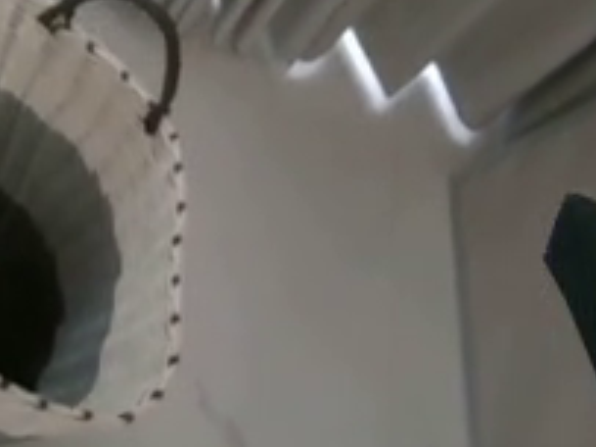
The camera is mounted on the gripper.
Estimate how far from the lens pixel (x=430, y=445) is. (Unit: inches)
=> 58.5
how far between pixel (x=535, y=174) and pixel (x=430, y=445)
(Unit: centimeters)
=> 44.2
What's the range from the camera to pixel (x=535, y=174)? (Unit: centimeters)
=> 154.0
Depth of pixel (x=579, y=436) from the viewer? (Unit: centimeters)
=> 139.4
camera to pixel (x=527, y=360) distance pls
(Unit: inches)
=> 58.5
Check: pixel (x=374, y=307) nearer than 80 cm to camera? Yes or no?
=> No.
